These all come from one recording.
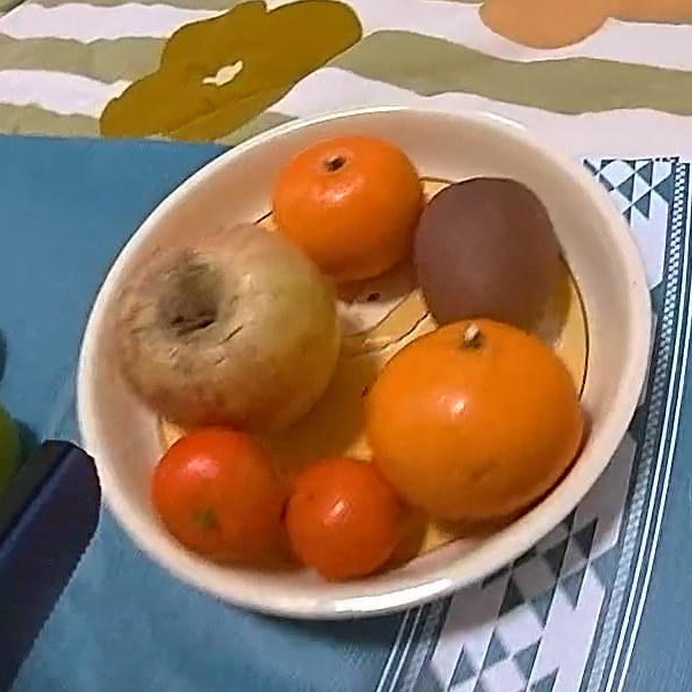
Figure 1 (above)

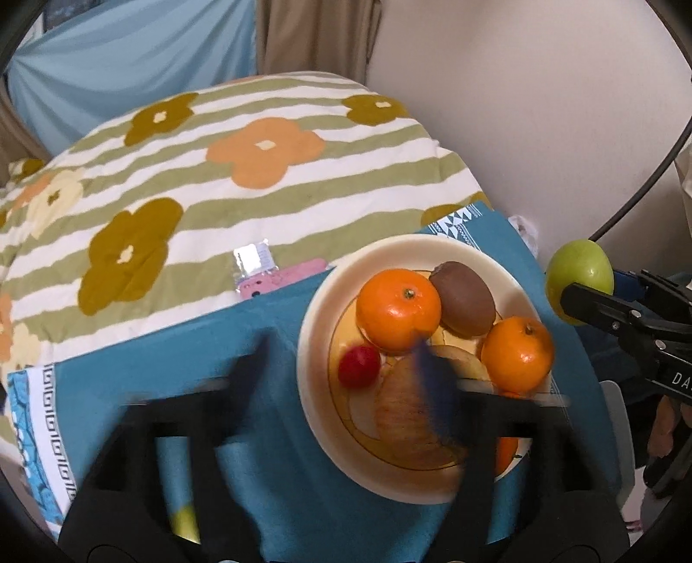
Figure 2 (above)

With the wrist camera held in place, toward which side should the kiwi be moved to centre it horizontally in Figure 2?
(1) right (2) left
(2) left
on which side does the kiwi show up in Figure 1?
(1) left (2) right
(2) right
